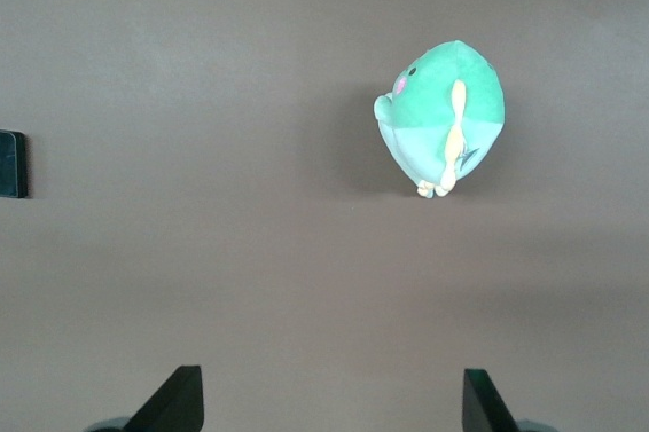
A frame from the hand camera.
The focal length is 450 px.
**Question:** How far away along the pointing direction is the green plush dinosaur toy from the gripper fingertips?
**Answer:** 23.6 cm

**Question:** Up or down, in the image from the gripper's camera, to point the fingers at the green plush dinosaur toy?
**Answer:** up

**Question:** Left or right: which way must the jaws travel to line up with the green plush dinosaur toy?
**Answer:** right

